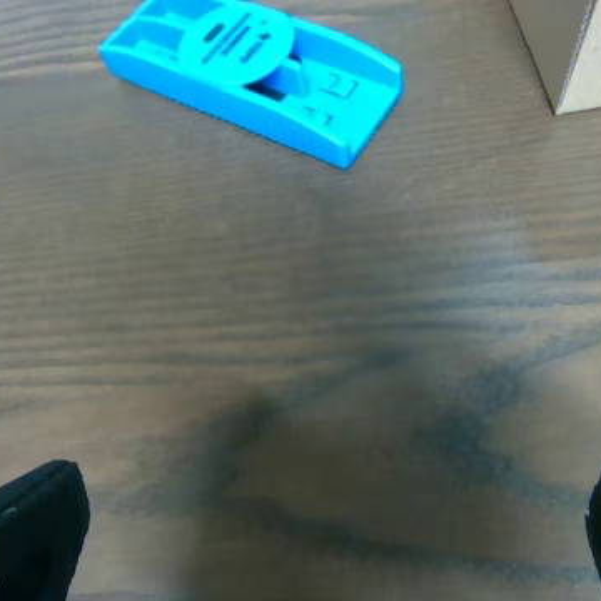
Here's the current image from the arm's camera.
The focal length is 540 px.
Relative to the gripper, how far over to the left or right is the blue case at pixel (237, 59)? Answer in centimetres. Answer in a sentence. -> The lateral move that lines the hand up with the blue case at pixel (237, 59) is 4 cm to the left.
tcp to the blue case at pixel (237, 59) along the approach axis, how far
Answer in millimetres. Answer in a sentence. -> Along where the gripper points, the separation between its tips and the blue case at pixel (237, 59) is 188 mm.
